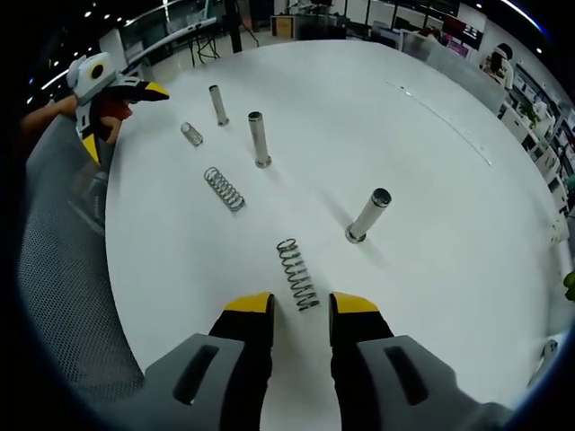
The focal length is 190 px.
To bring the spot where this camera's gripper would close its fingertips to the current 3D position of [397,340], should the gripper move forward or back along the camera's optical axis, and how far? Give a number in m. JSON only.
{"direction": "back", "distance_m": 0.074}

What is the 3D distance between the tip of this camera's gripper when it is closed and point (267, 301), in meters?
0.04

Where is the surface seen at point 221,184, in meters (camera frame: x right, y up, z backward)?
(-0.069, 0.027, -0.171)

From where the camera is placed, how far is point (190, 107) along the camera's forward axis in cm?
26.6

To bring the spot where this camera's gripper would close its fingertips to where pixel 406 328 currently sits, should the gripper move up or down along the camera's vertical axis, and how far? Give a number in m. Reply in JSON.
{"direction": "down", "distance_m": 0.028}

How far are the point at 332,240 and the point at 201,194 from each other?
12.9 centimetres

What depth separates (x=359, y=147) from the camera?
7.90 inches

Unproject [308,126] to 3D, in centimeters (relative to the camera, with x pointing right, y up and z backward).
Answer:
(1.8, 10.8, -22.0)

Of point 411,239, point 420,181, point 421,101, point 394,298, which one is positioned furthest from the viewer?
point 421,101

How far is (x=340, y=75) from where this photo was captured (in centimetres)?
31.9

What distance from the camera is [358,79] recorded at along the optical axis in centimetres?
31.5

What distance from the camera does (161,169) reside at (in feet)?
0.63

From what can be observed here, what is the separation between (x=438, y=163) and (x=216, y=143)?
0.941 ft

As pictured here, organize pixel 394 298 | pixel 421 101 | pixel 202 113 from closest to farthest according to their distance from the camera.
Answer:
pixel 394 298
pixel 202 113
pixel 421 101

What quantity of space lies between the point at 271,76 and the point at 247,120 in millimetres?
173

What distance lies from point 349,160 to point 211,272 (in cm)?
16.9

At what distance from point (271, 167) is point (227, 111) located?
144mm

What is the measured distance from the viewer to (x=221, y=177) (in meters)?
0.17

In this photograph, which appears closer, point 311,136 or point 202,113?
point 311,136

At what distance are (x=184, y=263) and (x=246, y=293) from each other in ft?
0.20

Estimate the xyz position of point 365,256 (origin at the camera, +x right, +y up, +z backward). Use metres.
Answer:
(0.056, -0.034, -0.140)

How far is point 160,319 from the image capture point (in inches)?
4.40

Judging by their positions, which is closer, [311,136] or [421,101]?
[311,136]

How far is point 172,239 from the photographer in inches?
5.82

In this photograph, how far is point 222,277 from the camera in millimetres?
133

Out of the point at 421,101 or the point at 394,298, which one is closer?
the point at 394,298

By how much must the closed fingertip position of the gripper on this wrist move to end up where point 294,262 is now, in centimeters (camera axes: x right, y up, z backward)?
(-0.4, 2.4, -1.4)
